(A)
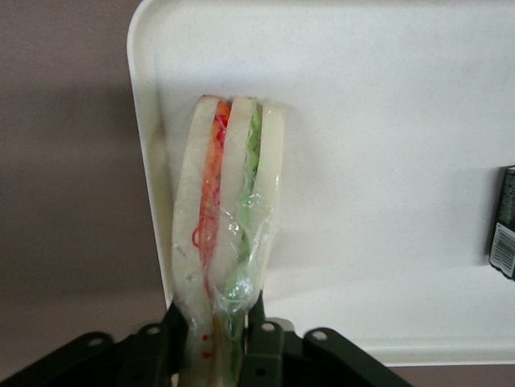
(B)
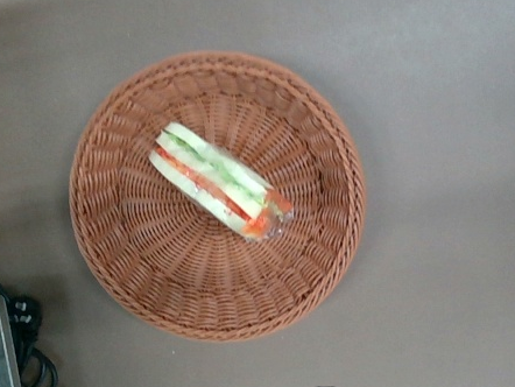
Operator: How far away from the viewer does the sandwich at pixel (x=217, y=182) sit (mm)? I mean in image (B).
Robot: 405 mm
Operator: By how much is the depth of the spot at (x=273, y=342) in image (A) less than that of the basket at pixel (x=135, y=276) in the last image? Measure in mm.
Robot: 384 mm
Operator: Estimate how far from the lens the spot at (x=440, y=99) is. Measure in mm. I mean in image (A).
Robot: 184 mm
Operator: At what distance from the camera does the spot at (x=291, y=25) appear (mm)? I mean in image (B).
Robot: 473 mm
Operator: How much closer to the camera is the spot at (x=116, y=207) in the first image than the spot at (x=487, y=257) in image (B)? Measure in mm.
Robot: 309 mm
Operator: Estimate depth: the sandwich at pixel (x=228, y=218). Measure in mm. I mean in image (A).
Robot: 131 mm
